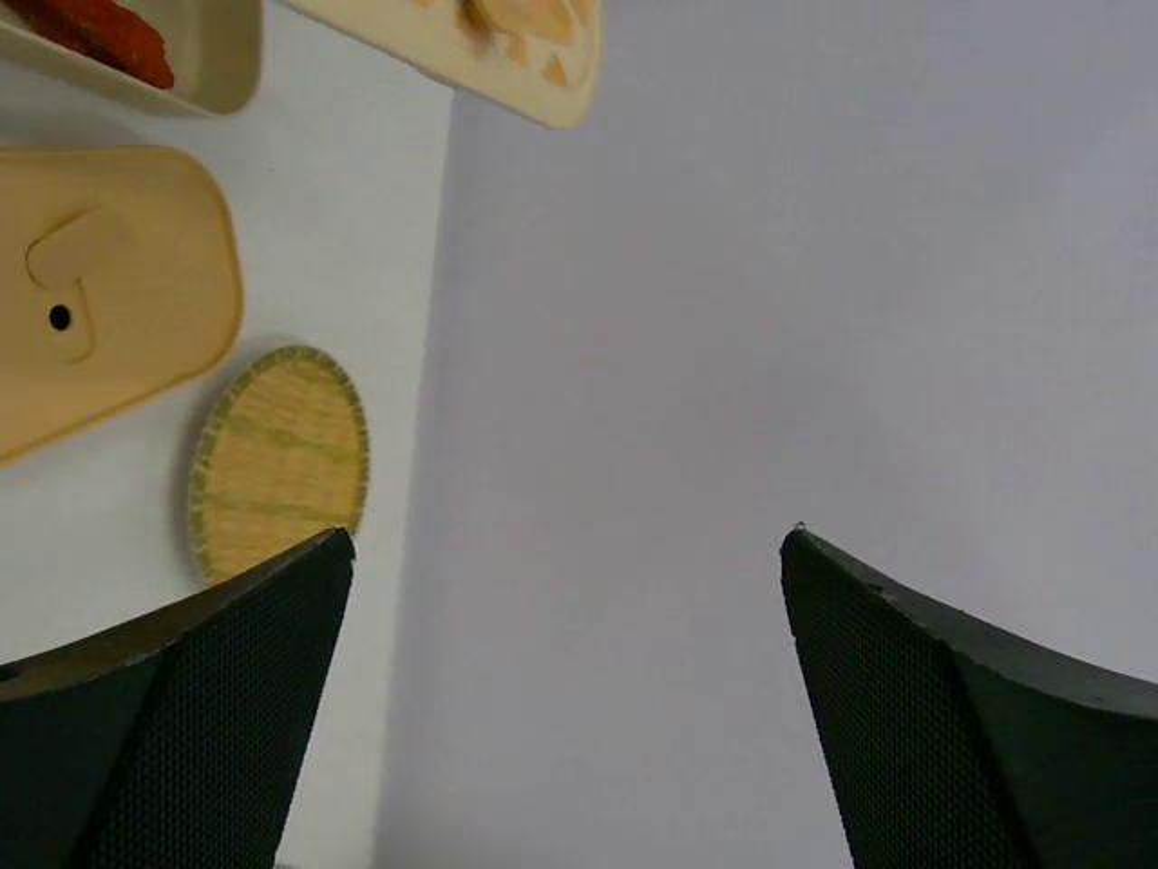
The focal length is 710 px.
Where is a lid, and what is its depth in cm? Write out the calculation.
Location: (118, 252)
Edge pixels: (121, 149), (121, 410)
Apparent size = 410 - 149 = 261 px
True size: about 10.5 cm
Depth = focal length * true size / apparent size = 710 * 10.5 / 261 = 28.6 cm
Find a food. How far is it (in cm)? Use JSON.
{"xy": [102, 31], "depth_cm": 28.3}
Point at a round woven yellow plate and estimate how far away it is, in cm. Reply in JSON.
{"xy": [283, 448], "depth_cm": 46.3}
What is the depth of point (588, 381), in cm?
63.8
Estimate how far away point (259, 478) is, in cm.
44.3
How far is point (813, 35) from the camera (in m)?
0.590
